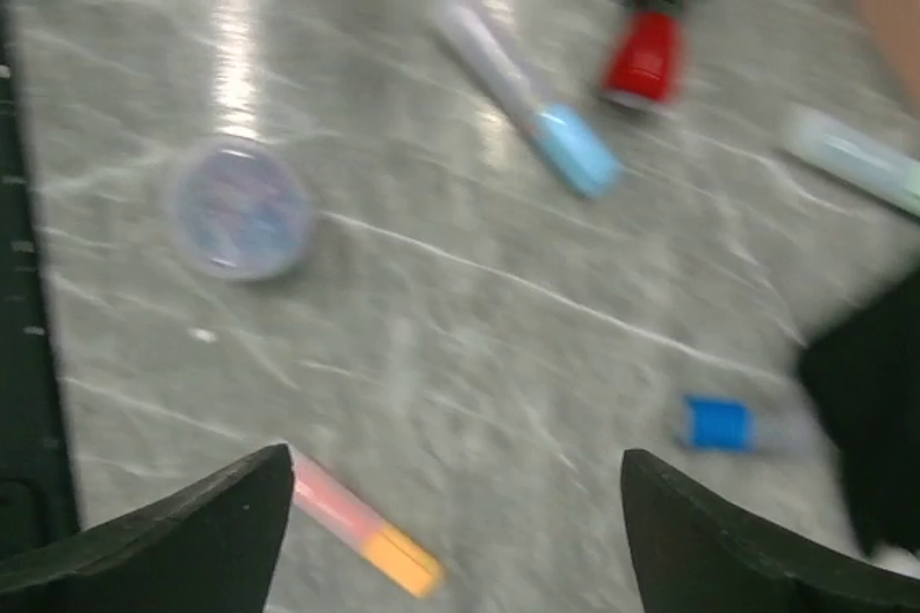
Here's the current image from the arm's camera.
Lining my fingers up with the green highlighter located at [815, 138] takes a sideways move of 17.9 centimetres to the right.
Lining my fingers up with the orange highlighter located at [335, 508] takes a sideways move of 6.9 centimetres to the left.
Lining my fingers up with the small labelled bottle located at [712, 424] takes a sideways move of 12.9 centimetres to the right.
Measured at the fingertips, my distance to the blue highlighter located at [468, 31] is 23.9 centimetres.
